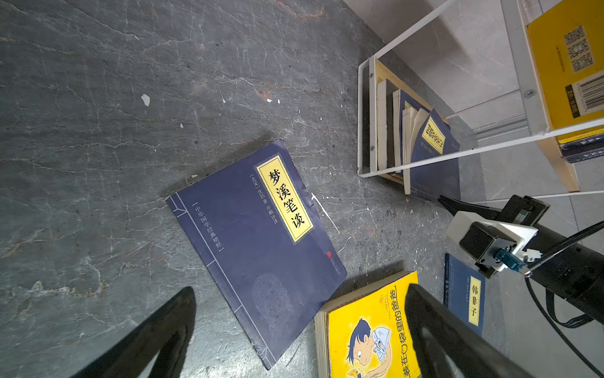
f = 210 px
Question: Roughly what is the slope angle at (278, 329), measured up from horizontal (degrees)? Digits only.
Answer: 2

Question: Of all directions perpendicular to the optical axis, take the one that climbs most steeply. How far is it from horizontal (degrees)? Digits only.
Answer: 37

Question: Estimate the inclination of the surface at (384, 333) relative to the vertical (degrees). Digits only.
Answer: 87

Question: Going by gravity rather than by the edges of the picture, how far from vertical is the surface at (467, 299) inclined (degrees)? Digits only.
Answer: 82

